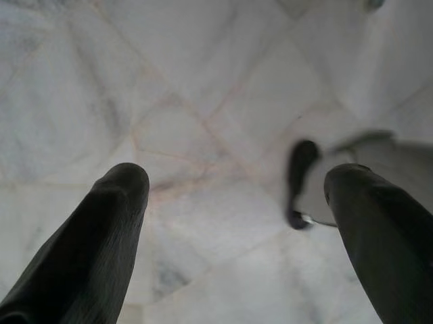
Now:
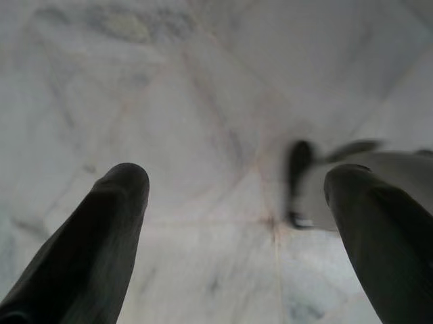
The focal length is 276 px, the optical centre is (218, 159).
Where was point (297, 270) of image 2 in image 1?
[165, 237]
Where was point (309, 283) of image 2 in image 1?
[176, 250]
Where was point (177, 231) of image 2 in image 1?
[59, 192]
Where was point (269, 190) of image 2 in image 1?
[144, 158]
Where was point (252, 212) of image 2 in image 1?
hidden
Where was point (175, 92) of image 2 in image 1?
[59, 59]
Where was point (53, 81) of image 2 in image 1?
out of view
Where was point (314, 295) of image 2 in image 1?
[181, 262]
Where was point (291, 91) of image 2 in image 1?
[165, 65]
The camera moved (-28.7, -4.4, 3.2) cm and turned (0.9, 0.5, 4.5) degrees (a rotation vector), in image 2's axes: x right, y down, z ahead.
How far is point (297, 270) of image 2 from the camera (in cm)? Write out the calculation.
Same point in image 1: (165, 237)
Lens distortion: small
With the camera's turn undone = (165, 237) rotated by (-0.9, -0.5, -4.5) degrees = (169, 246)
Shift in x = 169 - 297 = -128 px
Pixels from centre = 169 - 218 = -49 px
Depth = (focal length · move right - pixels from centre · move ahead) / shift = (276 · (-28.7) - (-49) · 3.2) / (-128) = (-7921.2 - (-156.8)) / (-128) = -7764.4 / (-128) = 60.7 cm
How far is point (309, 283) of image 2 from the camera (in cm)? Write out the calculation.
Same point in image 1: (176, 250)
Lens distortion: small
With the camera's turn undone = (176, 250) rotated by (-0.9, -0.5, -4.5) degrees = (181, 258)
Shift in x = 181 - 309 = -128 px
Pixels from centre = 181 - 218 = -37 px
Depth = (focal length · move right - pixels from centre · move ahead) / shift = (276 · (-28.7) - (-37) · 3.2) / (-128) = (-7921.2 - (-118.4)) / (-128) = -7802.8 / (-128) = 61.0 cm
